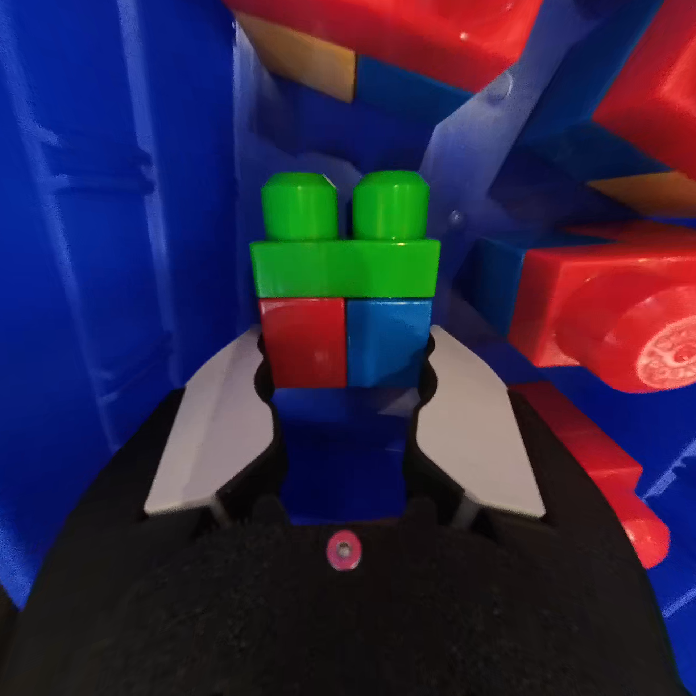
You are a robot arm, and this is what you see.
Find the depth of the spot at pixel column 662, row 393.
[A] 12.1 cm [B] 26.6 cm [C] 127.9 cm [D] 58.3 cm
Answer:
A
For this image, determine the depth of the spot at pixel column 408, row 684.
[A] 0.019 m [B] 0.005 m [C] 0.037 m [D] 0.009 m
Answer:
C
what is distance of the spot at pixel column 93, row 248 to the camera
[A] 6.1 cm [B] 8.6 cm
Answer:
A
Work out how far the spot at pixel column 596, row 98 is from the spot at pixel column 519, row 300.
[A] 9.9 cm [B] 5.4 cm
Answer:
B
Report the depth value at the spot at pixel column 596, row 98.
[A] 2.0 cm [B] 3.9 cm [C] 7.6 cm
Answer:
C
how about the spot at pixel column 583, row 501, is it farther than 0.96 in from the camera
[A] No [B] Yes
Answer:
B
